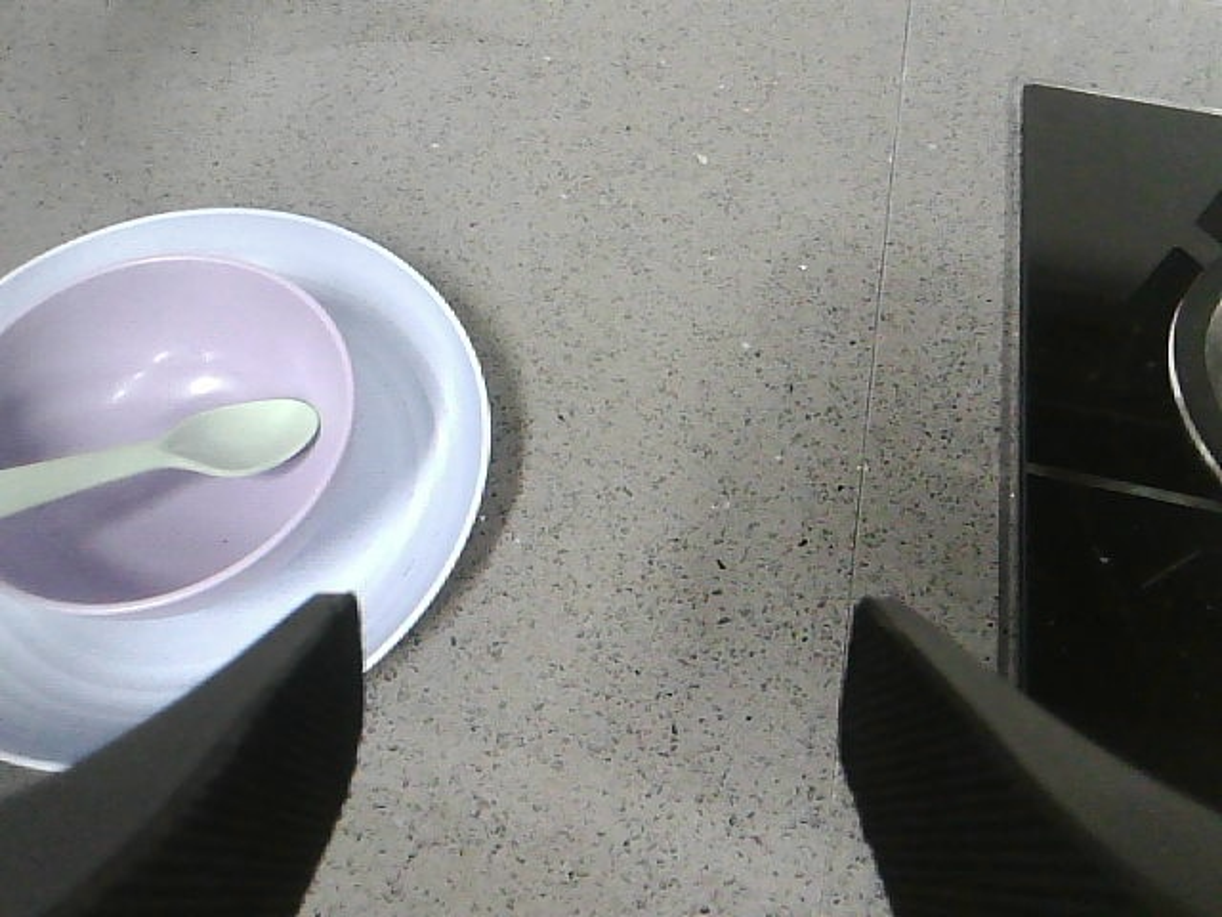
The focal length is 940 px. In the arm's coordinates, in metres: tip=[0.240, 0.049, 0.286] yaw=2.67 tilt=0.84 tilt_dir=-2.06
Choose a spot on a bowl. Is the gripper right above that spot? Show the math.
Bowl: at (149, 342)
Spot straight below the gripper: (591, 812)
Error right in the image ≈ -0.170 m
Error up in the image ≈ 0.165 m
Image right, in the arm's axes = (cos(yaw), sin(yaw)) = (cos(2.67), sin(2.67)) = (-0.891, 0.454)
Image up, in the arm's axes = (-sin(yaw), cos(yaw)) = (-0.454, -0.891)
Move = error right × image right + error up × image up = -0.170 × (-0.891, 0.454) + 0.165 × (-0.454, -0.891) = (0.077, -0.224) m
Target = tip + move = (0.240, 0.049) + (0.077, -0.224) = (0.317, -0.175) m
Length of the move = √(0.077² + (-0.224)²) = 0.237 m
Lined up (within 0.02 m)? 0.237 ≥ 0.02, so no
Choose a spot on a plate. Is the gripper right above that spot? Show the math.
Plate: at (384, 535)
Spot straight below the gripper: (591, 812)
Error right in the image ≈ -0.075 m
Error up in the image ≈ 0.092 m
Image right, in the arm's axes = (cos(yaw), sin(yaw)) = (cos(2.67), sin(2.67)) = (-0.891, 0.454)
Image up, in the arm's axes = (-sin(yaw), cos(yaw)) = (-0.454, -0.891)
Move = error right × image right + error up × image up = -0.075 × (-0.891, 0.454) + 0.092 × (-0.454, -0.891) = (0.025, -0.116) m
Target = tip + move = (0.240, 0.049) + (0.025, -0.116) = (0.265, -0.067) m
Length of the move = √(0.025² + (-0.116)²) = 0.119 m
Lined up (within 0.02 m)? 0.119 ≥ 0.02, so no
